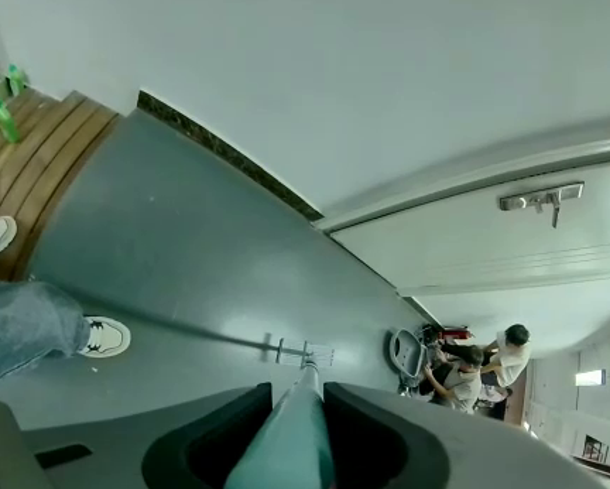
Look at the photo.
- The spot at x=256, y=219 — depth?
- 3.6 ft.
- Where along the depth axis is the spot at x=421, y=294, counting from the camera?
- 6.5 ft.
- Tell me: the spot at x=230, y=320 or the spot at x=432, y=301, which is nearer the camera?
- The spot at x=230, y=320.
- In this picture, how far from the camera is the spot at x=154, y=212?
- 2.5 ft.
